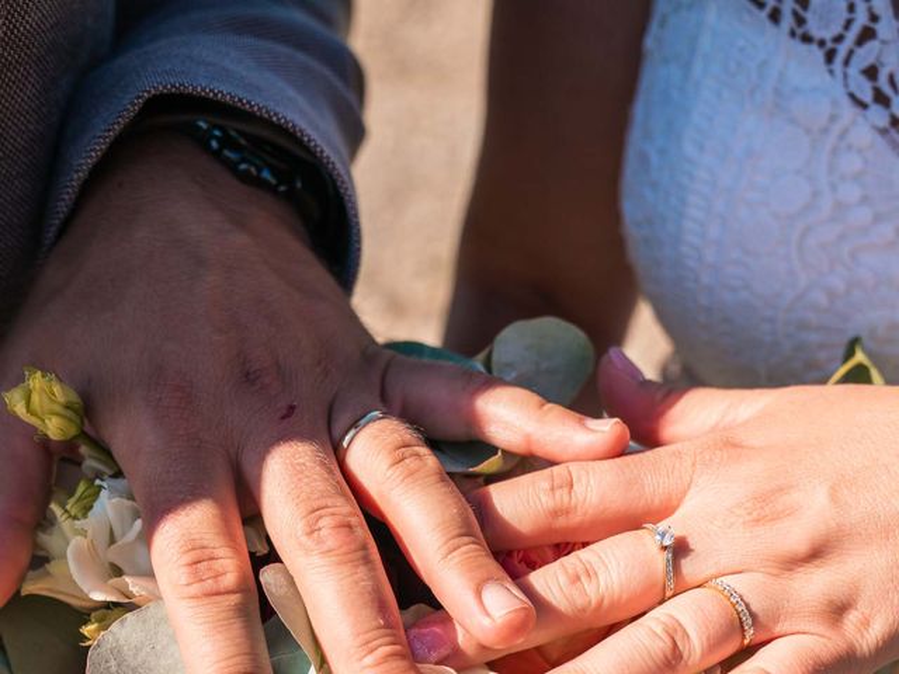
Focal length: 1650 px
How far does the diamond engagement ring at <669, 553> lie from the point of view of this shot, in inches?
16.2 inches
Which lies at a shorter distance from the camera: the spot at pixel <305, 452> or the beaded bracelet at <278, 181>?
The spot at pixel <305, 452>
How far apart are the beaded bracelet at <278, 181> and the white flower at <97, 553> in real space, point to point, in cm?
13.7 centimeters
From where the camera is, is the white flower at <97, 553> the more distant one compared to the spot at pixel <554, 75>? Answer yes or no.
No
